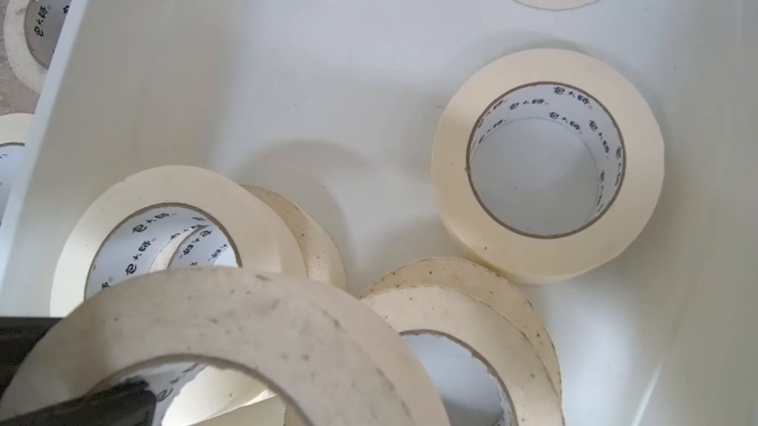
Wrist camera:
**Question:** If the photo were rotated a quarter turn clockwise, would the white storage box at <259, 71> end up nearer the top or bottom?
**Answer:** Top.

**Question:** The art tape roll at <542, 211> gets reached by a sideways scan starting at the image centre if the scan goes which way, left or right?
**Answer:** Right.

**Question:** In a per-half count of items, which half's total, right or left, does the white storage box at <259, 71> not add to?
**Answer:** Right.

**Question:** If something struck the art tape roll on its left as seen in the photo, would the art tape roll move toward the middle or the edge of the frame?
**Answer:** The edge.

